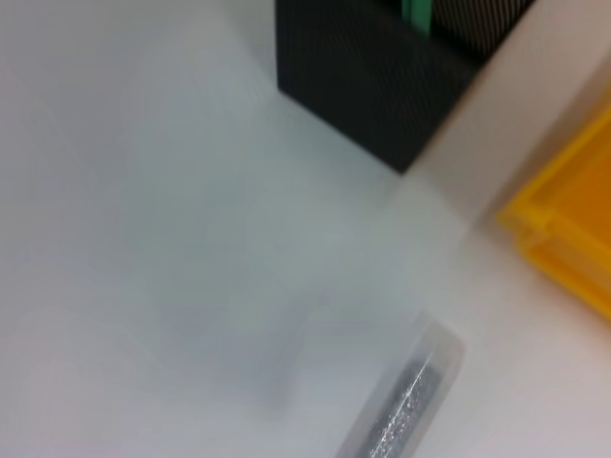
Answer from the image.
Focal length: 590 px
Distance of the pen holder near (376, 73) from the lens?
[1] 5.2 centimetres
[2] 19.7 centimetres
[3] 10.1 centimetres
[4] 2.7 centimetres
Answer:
[2] 19.7 centimetres
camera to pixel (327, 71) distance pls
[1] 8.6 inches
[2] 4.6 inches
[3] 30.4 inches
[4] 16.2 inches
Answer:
[1] 8.6 inches
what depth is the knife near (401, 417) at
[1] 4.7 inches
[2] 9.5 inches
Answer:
[2] 9.5 inches
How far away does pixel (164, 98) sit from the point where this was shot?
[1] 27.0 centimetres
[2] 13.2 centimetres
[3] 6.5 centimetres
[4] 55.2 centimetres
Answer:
[1] 27.0 centimetres
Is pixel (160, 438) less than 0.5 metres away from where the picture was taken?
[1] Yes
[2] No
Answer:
[1] Yes
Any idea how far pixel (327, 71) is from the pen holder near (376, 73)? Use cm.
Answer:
2.8 centimetres.
